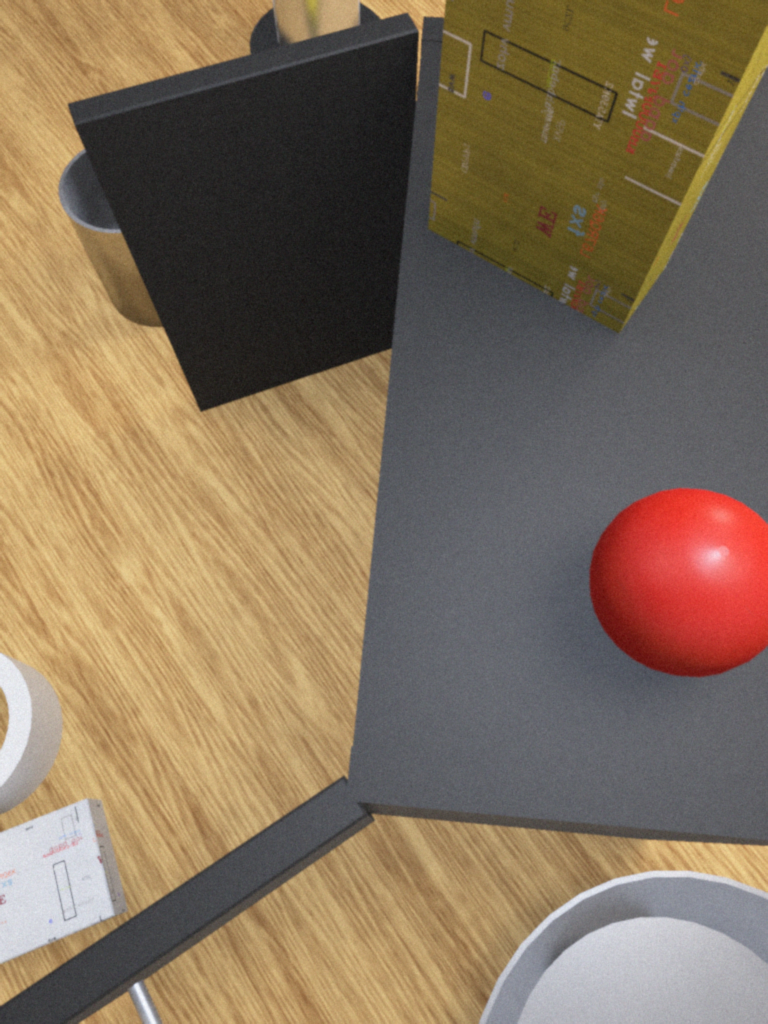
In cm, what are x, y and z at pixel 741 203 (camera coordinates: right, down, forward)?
(15.1, -13.0, 32.8)

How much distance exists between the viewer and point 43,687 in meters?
0.49

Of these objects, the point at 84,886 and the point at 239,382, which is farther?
the point at 239,382

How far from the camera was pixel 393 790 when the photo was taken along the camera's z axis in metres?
0.24

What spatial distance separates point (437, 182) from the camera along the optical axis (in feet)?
0.97

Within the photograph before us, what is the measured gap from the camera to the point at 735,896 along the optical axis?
43.1 cm

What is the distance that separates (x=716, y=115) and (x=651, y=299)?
10.3 cm

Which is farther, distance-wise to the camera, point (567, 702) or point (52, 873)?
point (52, 873)

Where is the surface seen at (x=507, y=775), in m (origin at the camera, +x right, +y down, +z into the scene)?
(0.038, 0.082, 0.242)

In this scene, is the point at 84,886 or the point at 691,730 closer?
the point at 691,730

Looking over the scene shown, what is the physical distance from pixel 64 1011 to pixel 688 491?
0.760 feet

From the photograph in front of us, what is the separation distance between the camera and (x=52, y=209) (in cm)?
66.1

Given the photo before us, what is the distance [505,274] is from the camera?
0.31 meters

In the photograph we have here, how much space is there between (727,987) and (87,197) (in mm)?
663

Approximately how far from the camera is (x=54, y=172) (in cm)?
67.7

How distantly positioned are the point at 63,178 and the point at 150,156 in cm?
20.5

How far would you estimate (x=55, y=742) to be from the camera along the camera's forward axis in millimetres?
490

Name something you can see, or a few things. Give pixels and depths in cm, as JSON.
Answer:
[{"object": "ball", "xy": [684, 582], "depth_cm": 21.0}]
